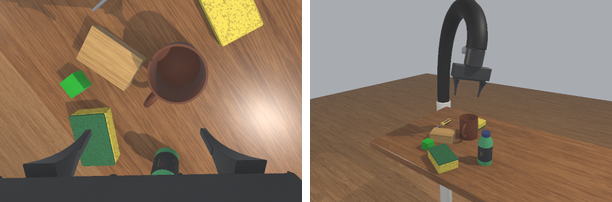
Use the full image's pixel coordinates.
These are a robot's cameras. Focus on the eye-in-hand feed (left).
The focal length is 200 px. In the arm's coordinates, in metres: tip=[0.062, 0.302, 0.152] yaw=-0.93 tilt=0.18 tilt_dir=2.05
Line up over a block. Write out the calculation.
Block: pixel (110, 57)
Where the gripper would land: (159, 96)
Gap right in the picture ≈ -0.085 m
Gap up in the picture ≈ 0.045 m
Picture right, in the arm's axes = (cos(yaw), sin(yaw)) = (cos(-0.93), sin(-0.93)) = (0.598, -0.802)
Picture up, in the arm's axes = (-sin(yaw), cos(yaw)) = (0.802, 0.598)
Move = gap right × picture right + gap up × picture up = -0.085 × (0.598, -0.802) + 0.045 × (0.802, 0.598) = (-0.015, 0.095) m
Target = tip + move = (0.062, 0.302) + (-0.015, 0.095) = (0.047, 0.397) m
Length of the move = √((-0.015)² + 0.095²) = 0.096 m
Lined up before moving (within 0.02 m)? 0.096 ≥ 0.02, so no
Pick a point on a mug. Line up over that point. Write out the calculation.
Mug: pixel (176, 74)
Where the gripper would land: (159, 96)
Gap right in the picture ≈ 0.021 m
Gap up in the picture ≈ 0.014 m
Picture right, in the arm's axes = (cos(yaw), sin(yaw)) = (cos(-0.93), sin(-0.93)) = (0.598, -0.802)
Picture up, in the arm's axes = (-sin(yaw), cos(yaw)) = (0.802, 0.598)
Move = gap right × picture right + gap up × picture up = 0.021 × (0.598, -0.802) + 0.014 × (0.802, 0.598) = (0.024, -0.008) m
Target = tip + move = (0.062, 0.302) + (0.024, -0.008) = (0.086, 0.294) m
Length of the move = √(0.024² + (-0.008)²) = 0.025 m
Lined up before moving (within 0.02 m)? 0.025 ≥ 0.02, so no
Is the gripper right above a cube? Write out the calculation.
Cube: pixel (75, 84)
Where the gripper would land: (159, 96)
Gap right in the picture ≈ -0.153 m
Gap up in the picture ≈ -0.002 m
Picture right, in the arm's axes = (cos(yaw), sin(yaw)) = (cos(-0.93), sin(-0.93)) = (0.598, -0.802)
Picture up, in the arm's axes = (-sin(yaw), cos(yaw)) = (0.802, 0.598)
Move = gap right × picture right + gap up × picture up = -0.153 × (0.598, -0.802) + (-0.002) × (0.802, 0.598) = (-0.093, 0.122) m
Target = tip + move = (0.062, 0.302) + (-0.093, 0.122) = (-0.031, 0.424) m
Length of the move = √((-0.093)² + 0.122²) = 0.153 m
Lined up (within 0.02 m)? 0.153 ≥ 0.02, so no
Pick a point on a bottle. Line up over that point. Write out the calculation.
Bottle: pixel (165, 162)
Where the gripper would land: (159, 96)
Gap right in the picture ≈ 0.009 m
Gap up in the picture ≈ -0.134 m
Picture right, in the arm's axes = (cos(yaw), sin(yaw)) = (cos(-0.93), sin(-0.93)) = (0.598, -0.802)
Picture up, in the arm's axes = (-sin(yaw), cos(yaw)) = (0.802, 0.598)
Move = gap right × picture right + gap up × picture up = 0.009 × (0.598, -0.802) + (-0.134) × (0.802, 0.598) = (-0.102, -0.087) m
Target = tip + move = (0.062, 0.302) + (-0.102, -0.087) = (-0.040, 0.215) m
Length of the move = √((-0.102)² + (-0.087)²) = 0.134 m
Lined up before moving (within 0.02 m)? 0.134 ≥ 0.02, so no
